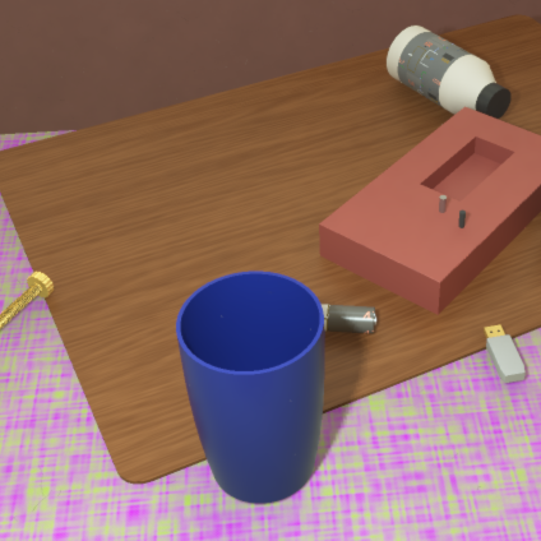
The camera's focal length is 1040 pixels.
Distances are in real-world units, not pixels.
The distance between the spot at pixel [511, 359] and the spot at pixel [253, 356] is 17.3 cm.
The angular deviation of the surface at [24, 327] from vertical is 90 deg.
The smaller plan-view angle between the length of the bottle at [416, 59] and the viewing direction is 33 deg.
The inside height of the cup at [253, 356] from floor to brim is 10.9 cm.
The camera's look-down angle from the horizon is 41 deg.
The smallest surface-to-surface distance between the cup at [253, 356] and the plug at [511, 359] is 13.0 cm.
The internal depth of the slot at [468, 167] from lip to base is 1.6 cm.
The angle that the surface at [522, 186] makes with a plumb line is 90 deg.
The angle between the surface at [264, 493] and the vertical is 9 deg.
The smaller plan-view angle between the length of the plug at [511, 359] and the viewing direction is 6 deg.
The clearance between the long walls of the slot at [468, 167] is 3.7 cm.
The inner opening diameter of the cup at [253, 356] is 7.4 cm.
